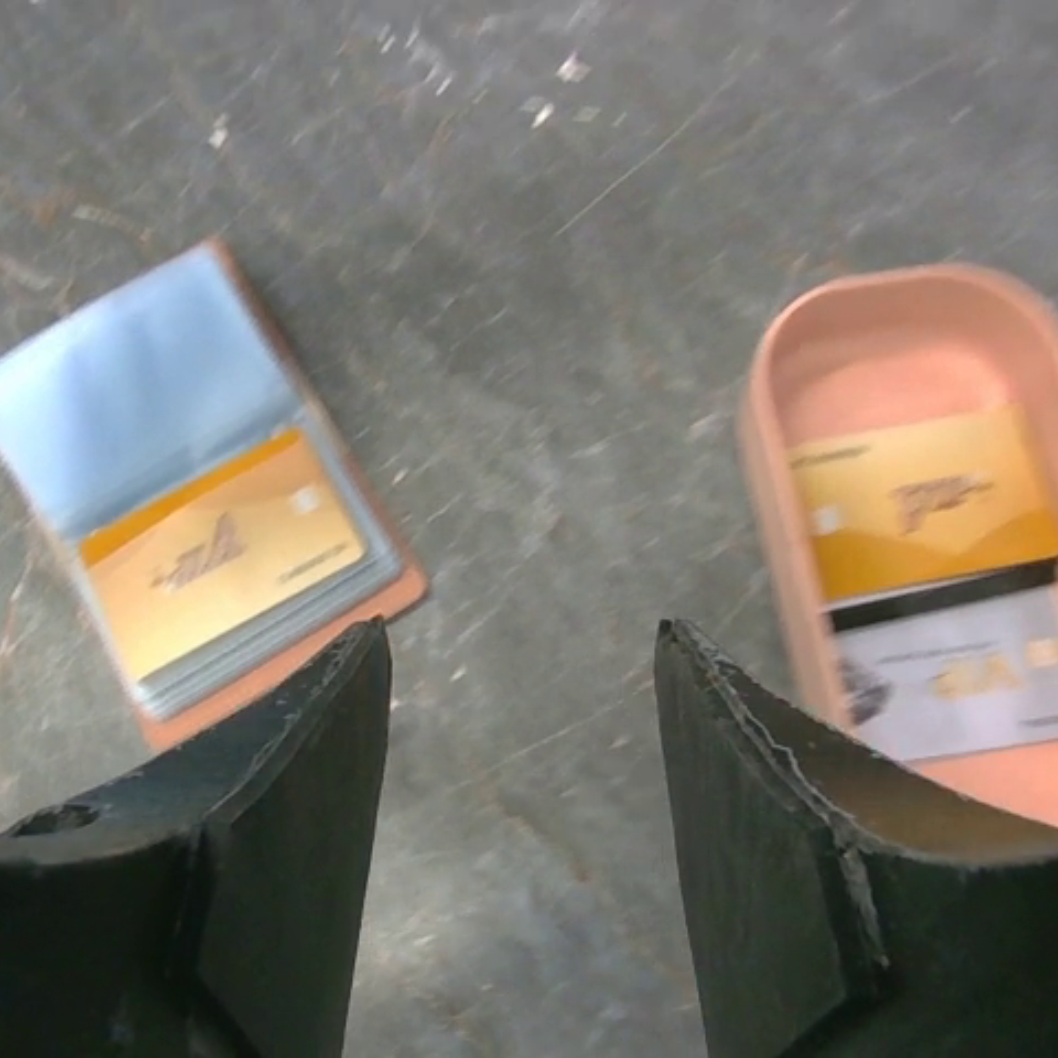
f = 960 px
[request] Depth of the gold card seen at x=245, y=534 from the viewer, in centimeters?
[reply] 31.6 centimeters
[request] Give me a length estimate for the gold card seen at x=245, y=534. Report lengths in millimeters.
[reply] 85 millimeters
